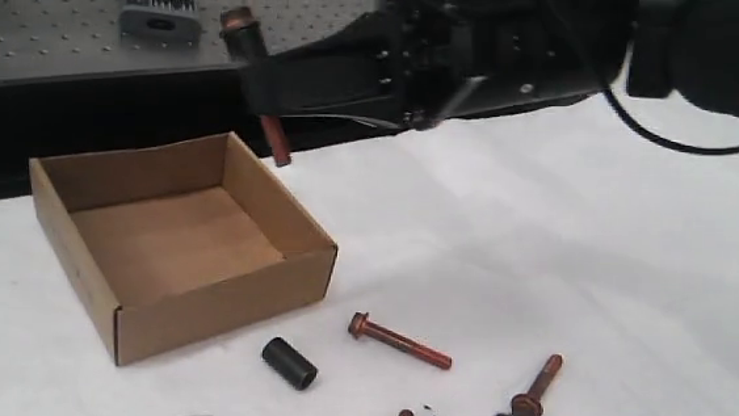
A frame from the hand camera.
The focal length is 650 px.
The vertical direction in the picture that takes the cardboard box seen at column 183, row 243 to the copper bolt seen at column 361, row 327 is down.
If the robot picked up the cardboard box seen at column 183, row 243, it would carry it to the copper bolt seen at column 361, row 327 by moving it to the right in the frame.
